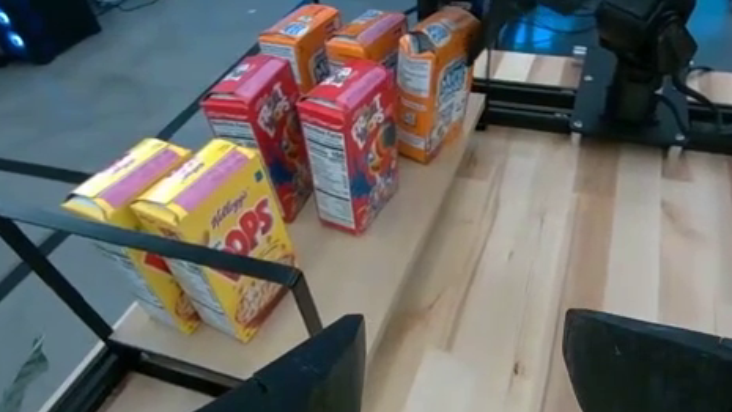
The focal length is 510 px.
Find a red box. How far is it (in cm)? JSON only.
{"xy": [247, 106], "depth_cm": 37.3}
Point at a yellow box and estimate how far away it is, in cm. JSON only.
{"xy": [210, 208], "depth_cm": 30.1}
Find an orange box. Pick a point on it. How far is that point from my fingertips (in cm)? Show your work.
Where the fingertips would meet: at (462, 335), depth: about 11.0 cm
Orange box: at (433, 69), depth: about 41.4 cm
Ahead = object depth - fingertip depth = 41.4 - 11.0 = 30.4 cm
Right of the fingertips: about 0.5 cm
Down from the fingertips: about -16.2 cm
Straight-line distance = sqrt(ahead^2 + right^2 + down^2) = sqrt(30.4^2 + 0.5^2 + (-16.2)^2) = 34.5 cm
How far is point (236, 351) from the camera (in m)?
0.369
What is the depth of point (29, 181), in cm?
197.6
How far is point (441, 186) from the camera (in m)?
0.481
